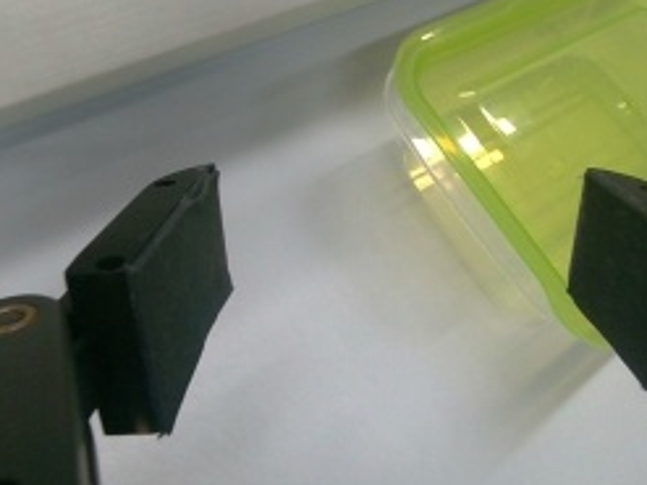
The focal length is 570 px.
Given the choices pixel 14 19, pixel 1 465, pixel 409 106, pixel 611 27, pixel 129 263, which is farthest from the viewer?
pixel 611 27

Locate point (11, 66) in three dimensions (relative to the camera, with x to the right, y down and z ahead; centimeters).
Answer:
(-9.9, -5.6, 18.4)

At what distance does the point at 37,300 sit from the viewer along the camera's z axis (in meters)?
0.08

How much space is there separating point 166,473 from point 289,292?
6.3cm

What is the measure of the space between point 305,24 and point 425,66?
73 mm

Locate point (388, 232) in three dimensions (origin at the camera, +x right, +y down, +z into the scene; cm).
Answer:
(2.4, -0.4, 20.3)

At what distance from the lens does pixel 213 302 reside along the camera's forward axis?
0.10 meters

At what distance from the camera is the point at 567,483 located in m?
0.18

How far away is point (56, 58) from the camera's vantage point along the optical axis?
0.618 feet

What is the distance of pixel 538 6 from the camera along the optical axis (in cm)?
19.9

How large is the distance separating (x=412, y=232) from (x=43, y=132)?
0.429 ft

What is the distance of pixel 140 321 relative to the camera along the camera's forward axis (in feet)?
0.25

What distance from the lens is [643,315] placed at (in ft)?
0.28

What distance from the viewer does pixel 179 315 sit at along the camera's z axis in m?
0.09

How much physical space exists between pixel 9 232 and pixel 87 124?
44 mm

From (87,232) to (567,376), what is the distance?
0.17 m

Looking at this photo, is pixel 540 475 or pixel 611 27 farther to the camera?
pixel 611 27

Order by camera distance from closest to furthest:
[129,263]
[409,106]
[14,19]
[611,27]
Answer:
[129,263] < [409,106] < [14,19] < [611,27]

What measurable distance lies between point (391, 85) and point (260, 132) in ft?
0.19

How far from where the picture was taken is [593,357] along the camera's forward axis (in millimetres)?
199

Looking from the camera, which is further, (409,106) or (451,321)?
(451,321)

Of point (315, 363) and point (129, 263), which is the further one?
point (315, 363)

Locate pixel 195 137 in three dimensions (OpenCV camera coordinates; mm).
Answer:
(-45, -38, 204)
